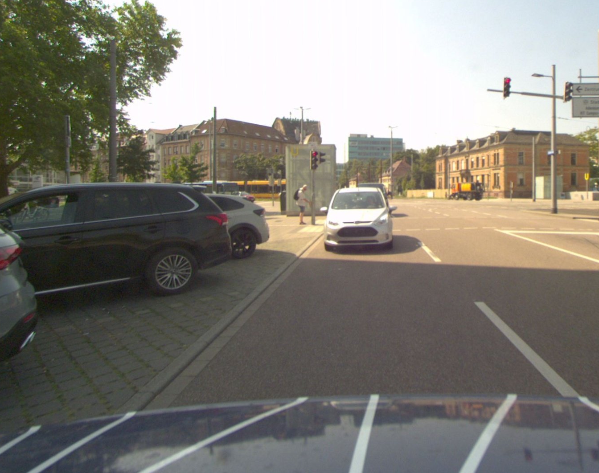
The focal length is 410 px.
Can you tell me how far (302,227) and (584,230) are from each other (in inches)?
444

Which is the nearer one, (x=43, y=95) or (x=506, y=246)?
(x=506, y=246)

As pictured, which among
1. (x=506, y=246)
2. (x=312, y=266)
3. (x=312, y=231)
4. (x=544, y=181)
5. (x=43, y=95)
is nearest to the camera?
(x=312, y=266)

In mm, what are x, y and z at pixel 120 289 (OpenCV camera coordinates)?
(-2306, 666, 6146)

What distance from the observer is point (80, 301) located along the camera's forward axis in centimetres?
589

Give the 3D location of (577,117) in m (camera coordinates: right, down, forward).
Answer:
(11.95, -5.05, 15.08)

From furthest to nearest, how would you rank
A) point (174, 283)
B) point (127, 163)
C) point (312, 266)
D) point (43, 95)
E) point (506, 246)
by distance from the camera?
point (127, 163) → point (43, 95) → point (506, 246) → point (312, 266) → point (174, 283)

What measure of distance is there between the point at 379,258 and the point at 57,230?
19.9 ft

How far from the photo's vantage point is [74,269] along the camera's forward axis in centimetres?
579

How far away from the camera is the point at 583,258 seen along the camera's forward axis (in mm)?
7899

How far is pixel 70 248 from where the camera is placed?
579 centimetres

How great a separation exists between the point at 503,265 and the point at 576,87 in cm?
1263

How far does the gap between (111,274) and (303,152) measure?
61.0 feet

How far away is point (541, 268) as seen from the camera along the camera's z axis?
722 cm

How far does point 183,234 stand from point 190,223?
21cm

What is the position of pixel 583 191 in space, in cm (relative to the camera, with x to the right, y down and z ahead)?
(4731, -720, 5955)

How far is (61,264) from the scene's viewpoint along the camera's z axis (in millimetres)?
5708

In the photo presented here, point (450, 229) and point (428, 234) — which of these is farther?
point (450, 229)

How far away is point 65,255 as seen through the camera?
18.8 ft

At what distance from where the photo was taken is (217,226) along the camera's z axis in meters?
6.89

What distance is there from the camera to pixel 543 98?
1536cm

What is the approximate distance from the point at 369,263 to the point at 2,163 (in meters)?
31.6

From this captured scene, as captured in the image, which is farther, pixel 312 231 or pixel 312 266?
pixel 312 231
